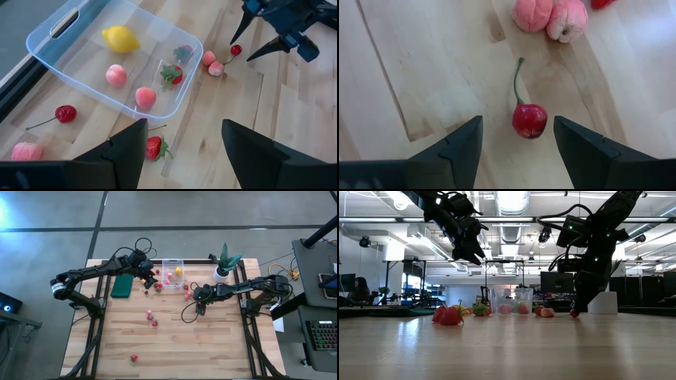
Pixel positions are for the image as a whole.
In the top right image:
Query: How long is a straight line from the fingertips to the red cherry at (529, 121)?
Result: 9 millimeters
